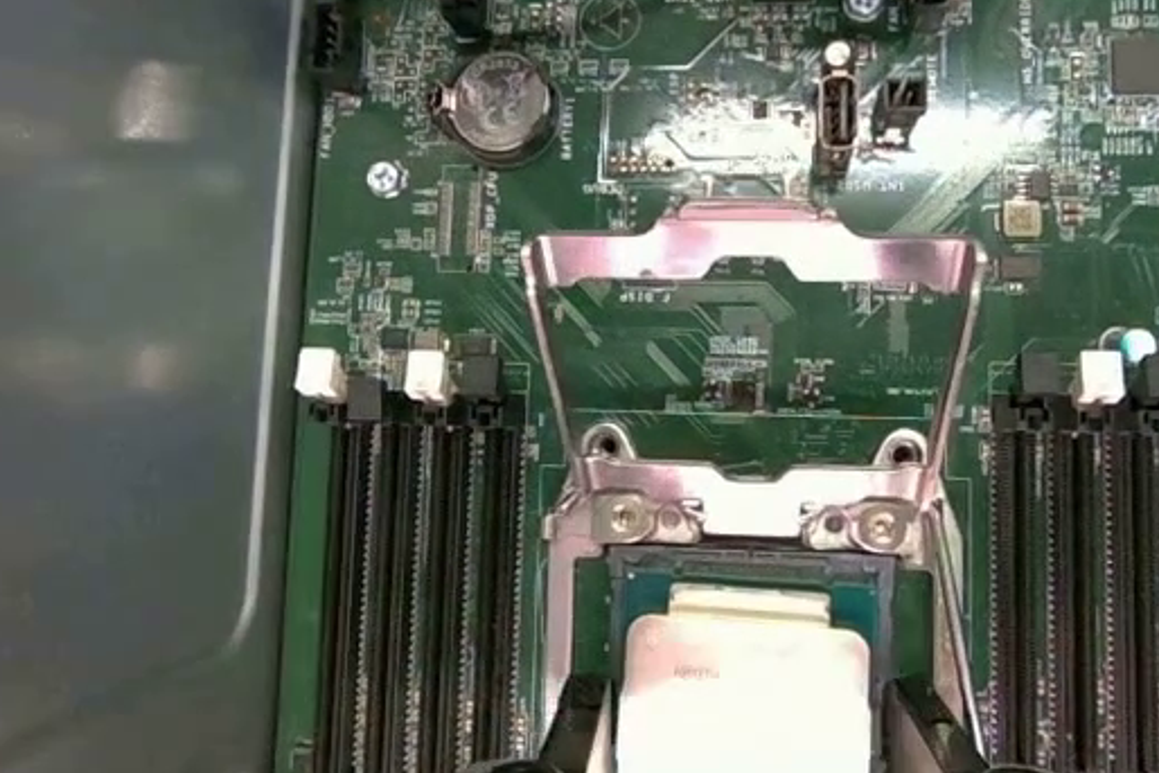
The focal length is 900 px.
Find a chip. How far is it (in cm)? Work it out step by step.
Pixel: (1142, 59)
Edge pixels: (1142, 34), (1142, 95)
Apparent span = 95 − 34 = 61 px
Real span ≈ 1.2 cm
Distance = focal length × real span ÷ apparent span = 900 × 1.2 ÷ 61 = 17.7 cm
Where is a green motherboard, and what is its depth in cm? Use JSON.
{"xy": [1096, 93], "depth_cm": 16.9}
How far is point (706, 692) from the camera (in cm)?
14.1
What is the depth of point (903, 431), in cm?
16.5
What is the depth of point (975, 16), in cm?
17.2
